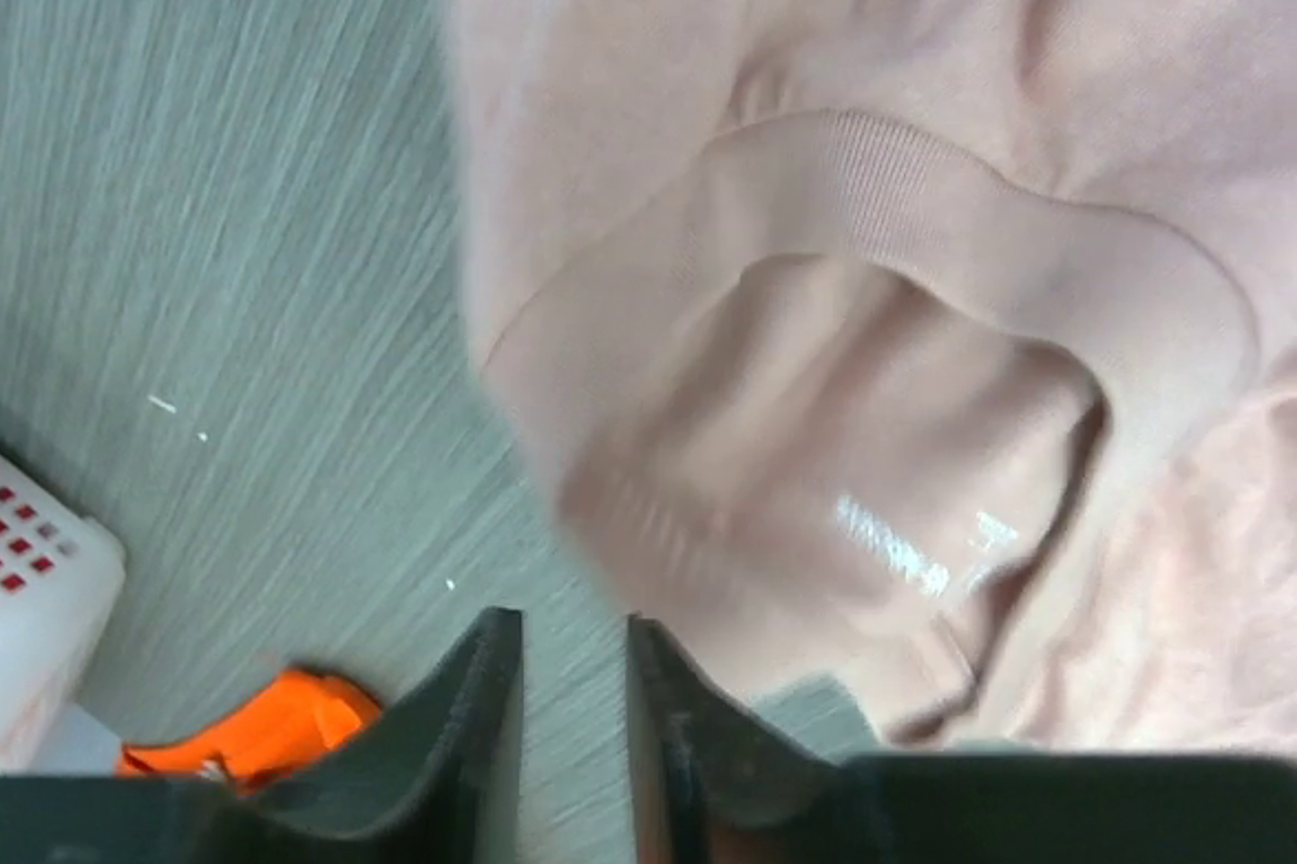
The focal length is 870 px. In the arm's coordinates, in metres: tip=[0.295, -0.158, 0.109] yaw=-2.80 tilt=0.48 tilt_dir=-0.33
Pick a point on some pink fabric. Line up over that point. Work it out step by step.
Pink fabric: pixel (882, 297)
Spot straight below the gripper: (713, 402)
Gap right in the picture ~ 0.036 m
Gap up in the picture ~ 0.032 m
Picture right, in the arm's axes = (cos(yaw), sin(yaw)) = (cos(-2.80), sin(-2.80)) = (-0.942, -0.335)
Picture up, in the arm's axes = (-sin(yaw), cos(yaw)) = (0.335, -0.942)
Move = gap right * picture right + gap up * picture up = 0.036 * (-0.942, -0.335) + 0.032 * (0.335, -0.942) = (-0.023, -0.042) m
Goal = tip + move = (0.295, -0.158) + (-0.023, -0.042) = (0.272, -0.200) m
Length of the move = sqrt((-0.023)**2 + (-0.042)**2) = 0.048 m
Already lined up (within 0.02 m)? 0.048 >= 0.02, so no
